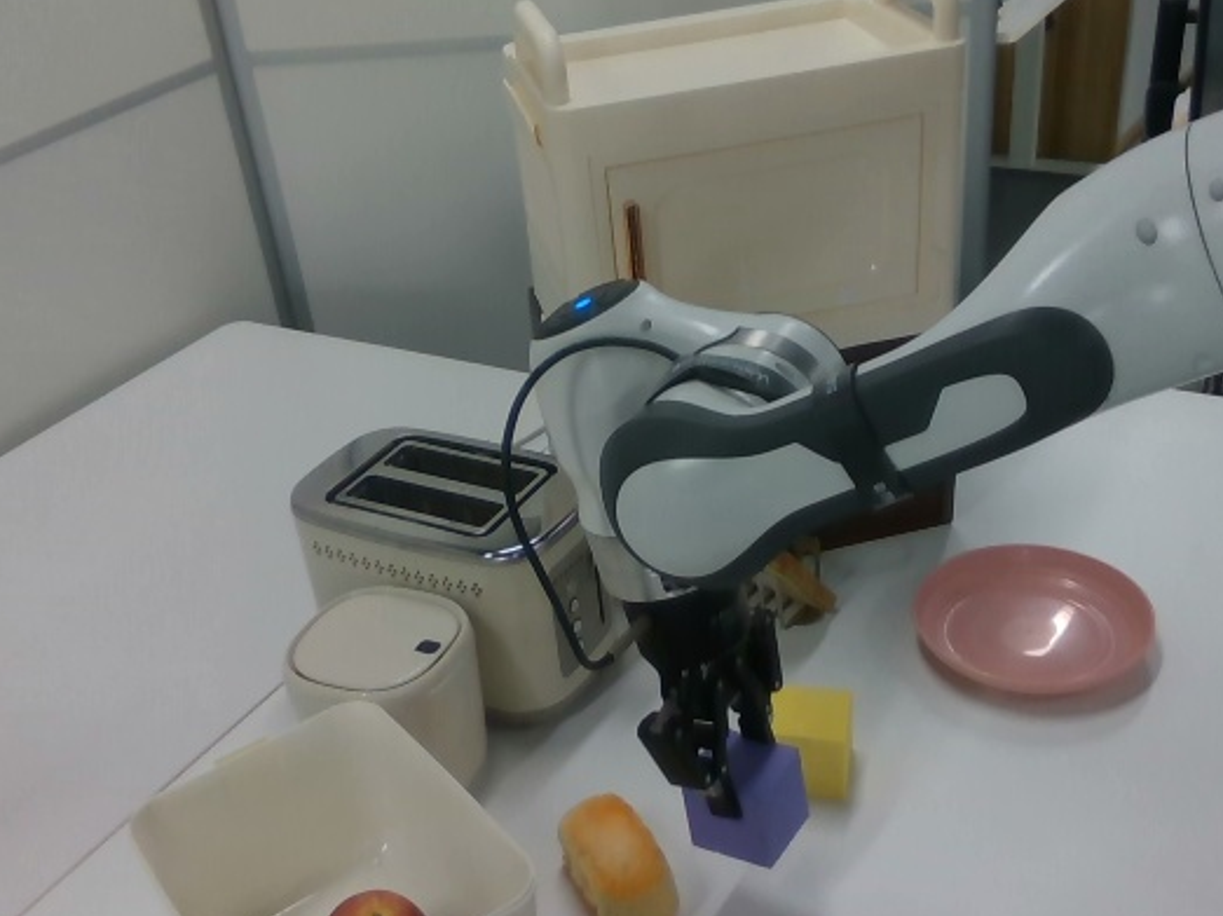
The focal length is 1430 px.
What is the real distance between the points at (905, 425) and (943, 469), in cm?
2.9
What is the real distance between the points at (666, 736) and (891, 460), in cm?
28.6
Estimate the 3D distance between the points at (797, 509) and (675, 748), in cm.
24.5
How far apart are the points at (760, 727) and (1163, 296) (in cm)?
44.7
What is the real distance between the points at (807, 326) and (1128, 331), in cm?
20.5
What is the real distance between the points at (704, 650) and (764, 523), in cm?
19.8
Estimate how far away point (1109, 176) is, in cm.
63.1
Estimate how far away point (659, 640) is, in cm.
86.4
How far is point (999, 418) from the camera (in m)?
0.626
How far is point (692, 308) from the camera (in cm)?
78.3
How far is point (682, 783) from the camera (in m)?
0.896
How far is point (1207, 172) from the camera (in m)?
0.595
